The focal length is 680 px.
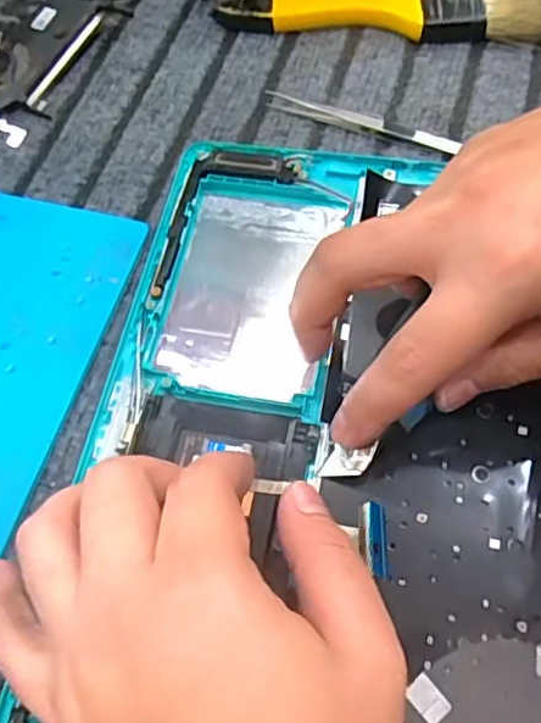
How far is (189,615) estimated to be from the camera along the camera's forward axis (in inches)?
6.95

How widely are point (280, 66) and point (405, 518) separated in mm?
267

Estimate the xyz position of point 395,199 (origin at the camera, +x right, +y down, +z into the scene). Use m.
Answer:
(0.061, -0.080, 0.335)

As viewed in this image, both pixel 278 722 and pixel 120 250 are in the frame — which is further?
pixel 120 250

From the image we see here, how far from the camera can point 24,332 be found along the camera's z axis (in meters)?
0.313

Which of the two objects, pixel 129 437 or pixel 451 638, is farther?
pixel 129 437

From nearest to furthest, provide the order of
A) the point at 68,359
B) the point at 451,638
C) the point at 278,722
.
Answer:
the point at 278,722, the point at 451,638, the point at 68,359

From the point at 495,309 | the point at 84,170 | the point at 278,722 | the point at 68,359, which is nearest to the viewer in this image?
the point at 278,722

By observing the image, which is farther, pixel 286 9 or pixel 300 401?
pixel 286 9

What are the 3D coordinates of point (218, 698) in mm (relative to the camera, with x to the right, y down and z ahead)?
(-13, 83, 169)

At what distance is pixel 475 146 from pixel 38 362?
0.667 ft

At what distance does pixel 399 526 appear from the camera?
262mm

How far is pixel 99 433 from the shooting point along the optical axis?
28.9 cm

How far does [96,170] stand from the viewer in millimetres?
362

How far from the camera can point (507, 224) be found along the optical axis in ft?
0.695

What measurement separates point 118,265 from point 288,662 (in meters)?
0.212

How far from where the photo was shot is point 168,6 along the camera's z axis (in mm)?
423

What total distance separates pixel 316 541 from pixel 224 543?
1.42 inches

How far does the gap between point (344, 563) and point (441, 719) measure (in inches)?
2.79

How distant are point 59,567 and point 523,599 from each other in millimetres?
162

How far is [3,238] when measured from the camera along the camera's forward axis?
0.339 m

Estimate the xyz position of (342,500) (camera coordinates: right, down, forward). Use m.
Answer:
(0.028, 0.054, 0.266)

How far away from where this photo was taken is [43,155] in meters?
0.370
